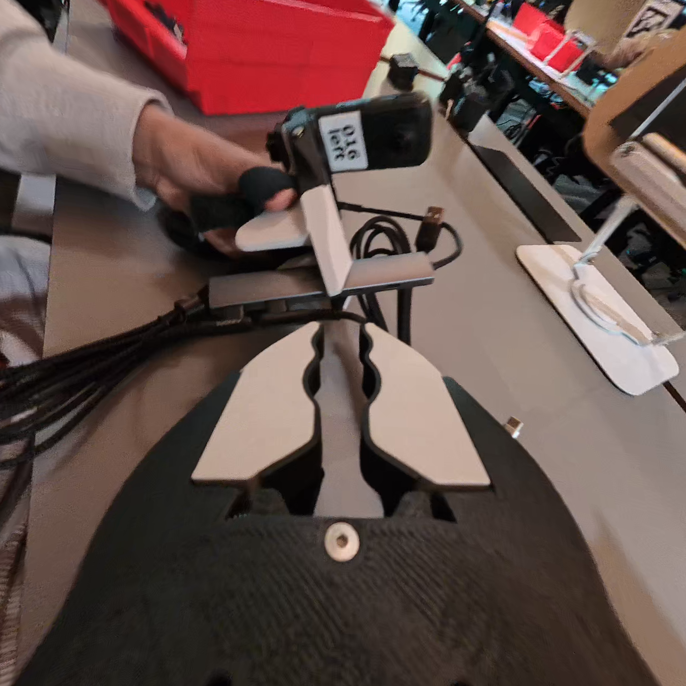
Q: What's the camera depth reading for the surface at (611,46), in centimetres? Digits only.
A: 131.0
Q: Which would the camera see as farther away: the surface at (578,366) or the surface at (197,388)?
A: surface at (578,366)
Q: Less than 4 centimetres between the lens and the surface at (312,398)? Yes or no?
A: No.
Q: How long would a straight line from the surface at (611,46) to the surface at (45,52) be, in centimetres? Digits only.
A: 215.6
